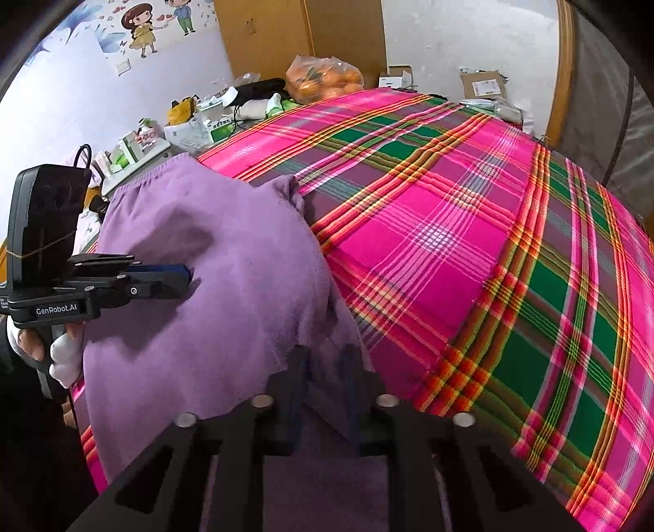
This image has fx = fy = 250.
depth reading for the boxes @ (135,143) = 30 in
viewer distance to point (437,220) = 7 in
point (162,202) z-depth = 9 in
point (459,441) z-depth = 2 in
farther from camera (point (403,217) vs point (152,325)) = point (403,217)
